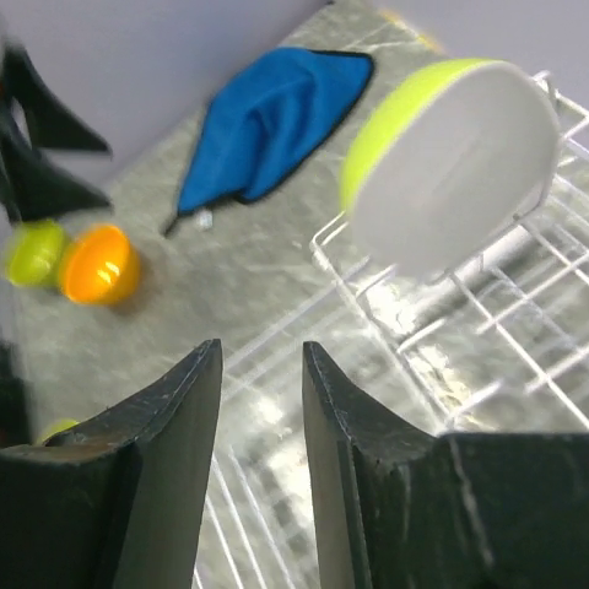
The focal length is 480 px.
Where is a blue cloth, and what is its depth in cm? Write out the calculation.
Location: (280, 109)
Edges: (177, 211), (336, 51)
Span in the image = √((336 − 177)² + (211 − 51)²) = 226 px
True span ≈ 31.0 cm
Depth = focal length × true span / span in the image = 480 × 31.0 / 226 = 65.8 cm
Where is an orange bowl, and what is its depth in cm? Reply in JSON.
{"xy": [88, 269], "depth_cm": 67.2}
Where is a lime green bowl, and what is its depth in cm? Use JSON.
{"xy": [37, 246], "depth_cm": 73.3}
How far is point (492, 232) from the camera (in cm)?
26.3
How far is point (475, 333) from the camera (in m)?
0.433
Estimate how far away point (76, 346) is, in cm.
67.6
